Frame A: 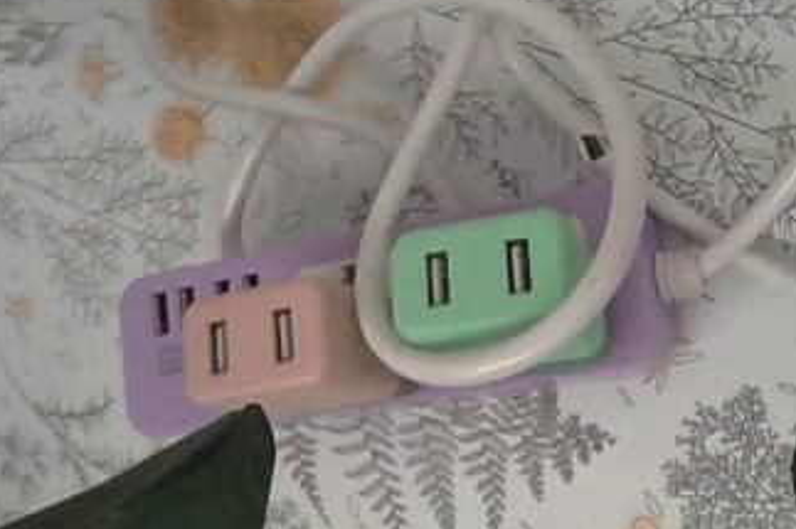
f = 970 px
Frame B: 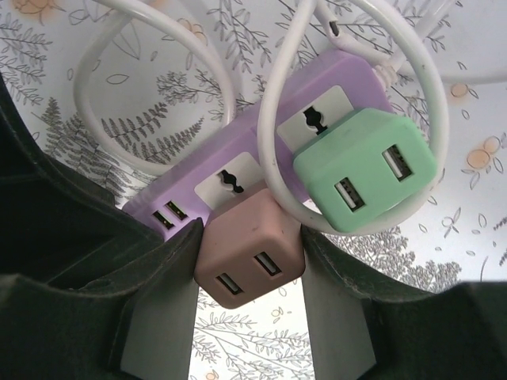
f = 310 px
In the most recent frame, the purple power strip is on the right.
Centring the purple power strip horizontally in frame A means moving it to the right.
